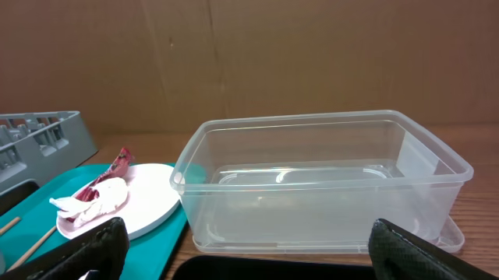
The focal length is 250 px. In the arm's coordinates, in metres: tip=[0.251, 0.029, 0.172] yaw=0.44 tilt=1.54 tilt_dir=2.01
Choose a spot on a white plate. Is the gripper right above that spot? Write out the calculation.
White plate: pixel (148, 207)
Where the gripper would land: below the picture
Offset right in the picture ≈ -0.174 m
Offset up in the picture ≈ 0.239 m
Picture right, in the arm's axes = (cos(yaw), sin(yaw)) = (cos(0.44), sin(0.44)) = (0.905, 0.426)
Picture up, in the arm's axes = (-sin(yaw), cos(yaw)) = (-0.426, 0.905)
Move = offset right · picture right + offset up · picture up = -0.174 · (0.905, 0.426) + 0.239 · (-0.426, 0.905) = (-0.259, 0.142) m
Goal = tip + move = (0.251, 0.029) + (-0.259, 0.142) = (-0.008, 0.171) m
Length of the move = √((-0.259)² + 0.142²) = 0.295 m
Lined up (within 0.02 m)? 0.295 ≥ 0.02, so no
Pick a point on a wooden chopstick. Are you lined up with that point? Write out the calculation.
Wooden chopstick: pixel (44, 238)
Where the gripper would land: below the picture
Offset right in the picture ≈ -0.304 m
Offset up in the picture ≈ 0.183 m
Picture right, in the arm's axes = (cos(yaw), sin(yaw)) = (cos(0.44), sin(0.44)) = (0.905, 0.426)
Picture up, in the arm's axes = (-sin(yaw), cos(yaw)) = (-0.426, 0.905)
Move = offset right · picture right + offset up · picture up = -0.304 · (0.905, 0.426) + 0.183 · (-0.426, 0.905) = (-0.353, 0.036) m
Goal = tip + move = (0.251, 0.029) + (-0.353, 0.036) = (-0.102, 0.065) m
Length of the move = √((-0.353)² + 0.036²) = 0.355 m
Lined up (within 0.02 m)? 0.355 ≥ 0.02, so no
